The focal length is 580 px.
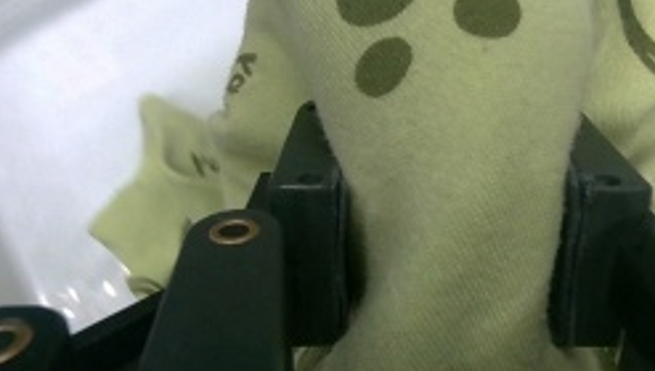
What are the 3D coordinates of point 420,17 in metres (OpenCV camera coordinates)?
(0.012, -0.022, 0.075)

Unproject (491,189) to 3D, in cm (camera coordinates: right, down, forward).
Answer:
(2.1, 0.0, 7.1)

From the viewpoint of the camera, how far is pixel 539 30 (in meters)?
0.073

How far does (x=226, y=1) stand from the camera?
0.223m

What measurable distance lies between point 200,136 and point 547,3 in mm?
150

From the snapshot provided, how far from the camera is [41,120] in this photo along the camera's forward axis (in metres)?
0.220

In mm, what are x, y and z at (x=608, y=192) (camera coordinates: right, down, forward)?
(37, 1, 72)

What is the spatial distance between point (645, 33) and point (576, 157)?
0.036 metres

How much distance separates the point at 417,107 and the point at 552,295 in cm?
3.3

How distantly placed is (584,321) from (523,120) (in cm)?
3.0

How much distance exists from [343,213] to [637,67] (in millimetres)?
62

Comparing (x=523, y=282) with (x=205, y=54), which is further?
(x=205, y=54)

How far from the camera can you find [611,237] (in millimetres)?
74

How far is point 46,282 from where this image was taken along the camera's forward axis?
0.203m

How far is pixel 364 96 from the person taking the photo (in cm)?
7.8

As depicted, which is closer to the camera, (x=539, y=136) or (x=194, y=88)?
(x=539, y=136)

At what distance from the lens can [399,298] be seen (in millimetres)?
74

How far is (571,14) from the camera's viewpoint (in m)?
0.075

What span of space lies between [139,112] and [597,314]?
0.575ft

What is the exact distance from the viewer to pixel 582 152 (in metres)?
0.082

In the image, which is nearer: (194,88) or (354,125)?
(354,125)
